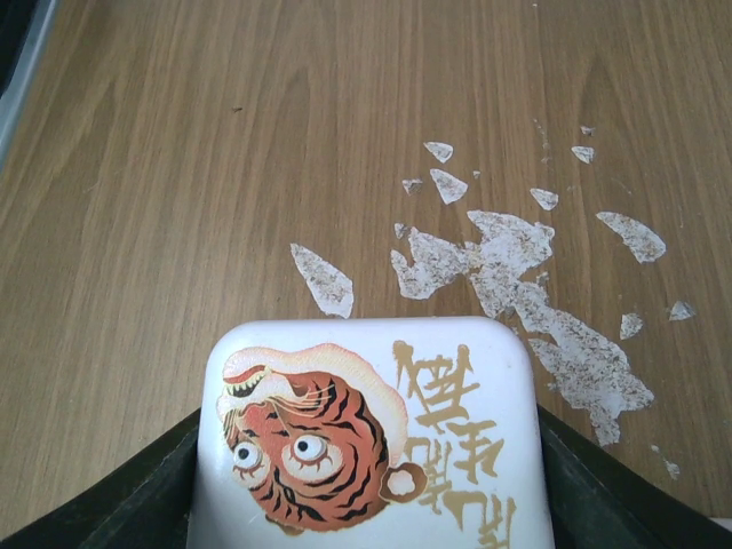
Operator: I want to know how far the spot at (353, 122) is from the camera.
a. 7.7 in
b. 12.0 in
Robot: a
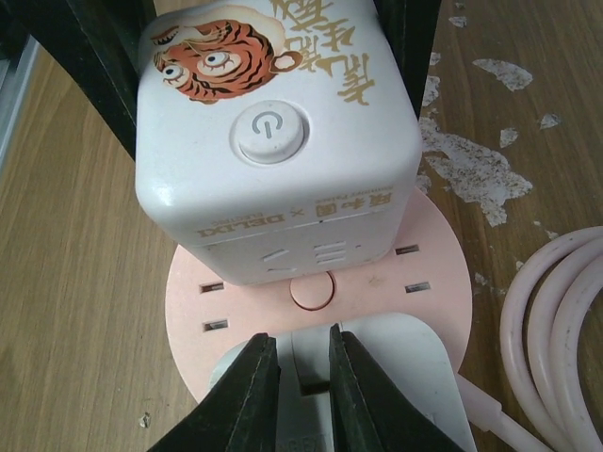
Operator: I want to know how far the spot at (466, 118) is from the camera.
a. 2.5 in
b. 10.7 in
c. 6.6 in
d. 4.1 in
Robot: c
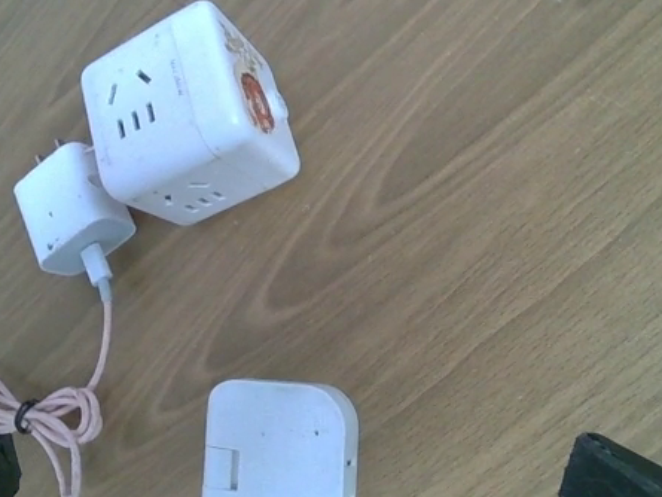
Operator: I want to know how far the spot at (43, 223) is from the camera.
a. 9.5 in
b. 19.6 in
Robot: a
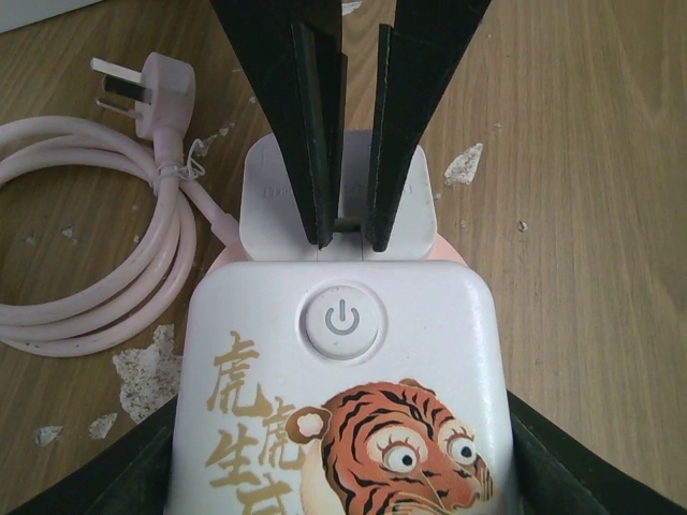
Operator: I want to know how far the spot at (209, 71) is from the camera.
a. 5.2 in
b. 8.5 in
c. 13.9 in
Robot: b
